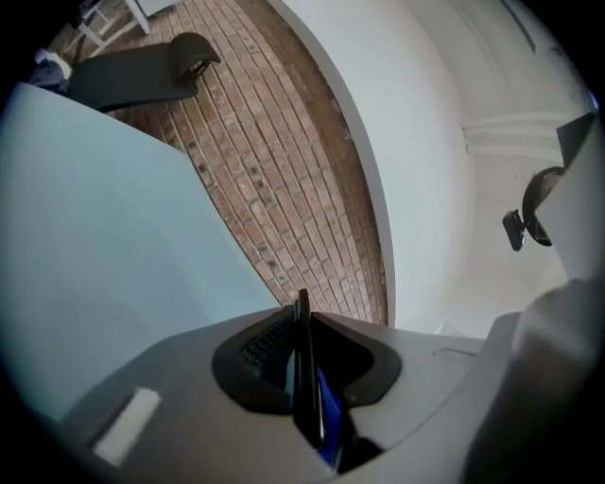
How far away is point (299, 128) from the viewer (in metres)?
0.525

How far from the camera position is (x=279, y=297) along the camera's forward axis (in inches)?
29.10

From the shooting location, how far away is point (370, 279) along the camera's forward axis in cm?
91.1

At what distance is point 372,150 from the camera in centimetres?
50.1

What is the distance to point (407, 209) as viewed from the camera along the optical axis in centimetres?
63.6

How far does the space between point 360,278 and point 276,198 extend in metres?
0.713

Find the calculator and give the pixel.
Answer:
[302, 365]

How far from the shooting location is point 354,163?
639 millimetres

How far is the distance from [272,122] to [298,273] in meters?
0.714

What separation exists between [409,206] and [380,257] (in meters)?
0.382

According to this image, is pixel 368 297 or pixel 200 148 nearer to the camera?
pixel 200 148

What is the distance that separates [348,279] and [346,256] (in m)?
0.164

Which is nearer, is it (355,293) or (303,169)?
(303,169)

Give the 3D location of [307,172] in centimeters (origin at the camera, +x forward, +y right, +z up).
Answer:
(59.4, 2.5, 29.8)

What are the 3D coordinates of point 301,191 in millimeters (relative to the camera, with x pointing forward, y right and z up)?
(612, -4, 215)

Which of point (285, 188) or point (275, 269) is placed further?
point (275, 269)

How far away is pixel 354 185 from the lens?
2.211 feet

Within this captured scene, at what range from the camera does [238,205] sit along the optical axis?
0.553 m
